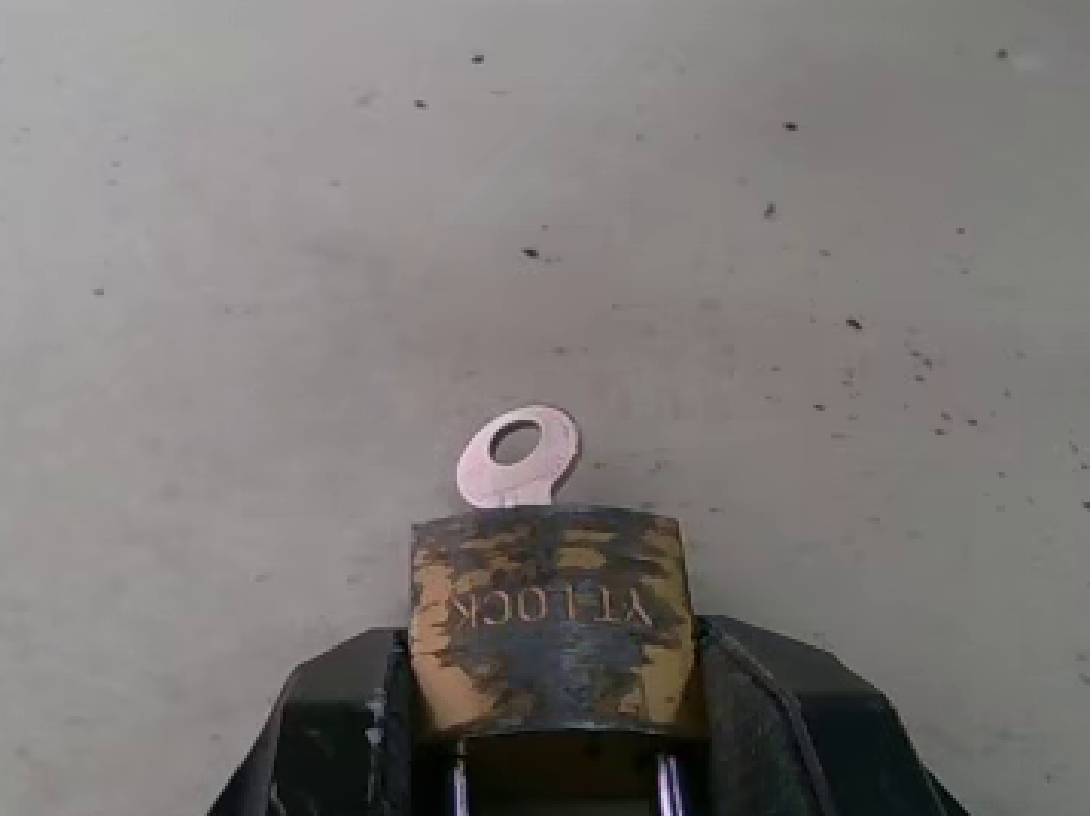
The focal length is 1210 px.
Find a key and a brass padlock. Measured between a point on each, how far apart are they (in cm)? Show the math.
Key: at (516, 461), depth ≈ 11.6 cm
Brass padlock: at (552, 622), depth ≈ 9.1 cm
Difference across the image ≈ 1.5 cm
Depth difference = 11.6 − 9.1 = 2.5 cm
Total distance = √(difference across the image² + depth difference²) = √(1.5² + 2.5²) = 2.9 cm
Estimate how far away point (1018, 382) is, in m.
0.13
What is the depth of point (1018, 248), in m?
0.14
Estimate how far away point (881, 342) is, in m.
0.13
